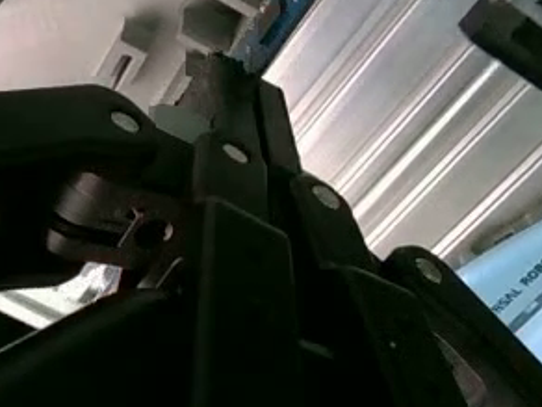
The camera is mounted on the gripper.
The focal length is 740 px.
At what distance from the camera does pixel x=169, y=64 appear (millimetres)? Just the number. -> 376
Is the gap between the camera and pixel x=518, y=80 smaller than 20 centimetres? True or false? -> False
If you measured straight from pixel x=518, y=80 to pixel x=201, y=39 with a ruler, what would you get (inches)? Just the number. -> 6.9
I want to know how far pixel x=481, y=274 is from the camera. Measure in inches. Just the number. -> 16.9
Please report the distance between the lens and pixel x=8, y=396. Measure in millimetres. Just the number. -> 68
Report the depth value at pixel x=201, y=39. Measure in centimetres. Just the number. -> 33.4
